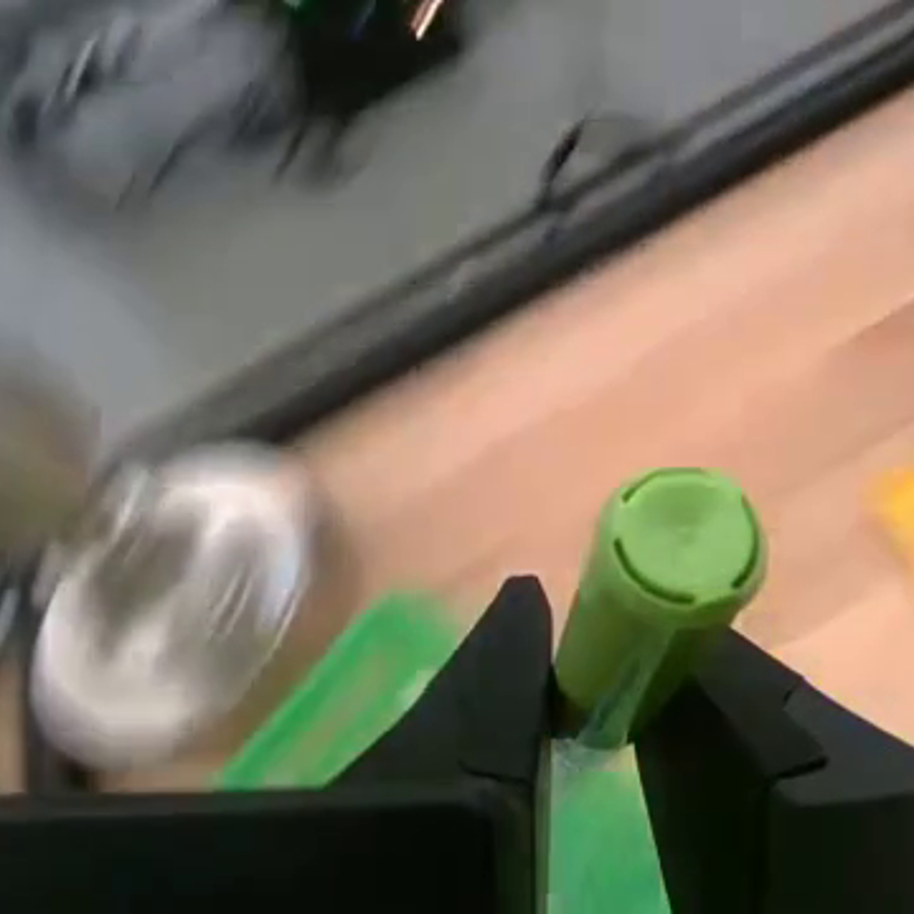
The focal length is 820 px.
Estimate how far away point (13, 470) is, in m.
0.24
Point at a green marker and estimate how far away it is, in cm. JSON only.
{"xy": [668, 582], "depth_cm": 5.9}
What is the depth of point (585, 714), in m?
0.08
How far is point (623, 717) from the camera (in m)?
0.08
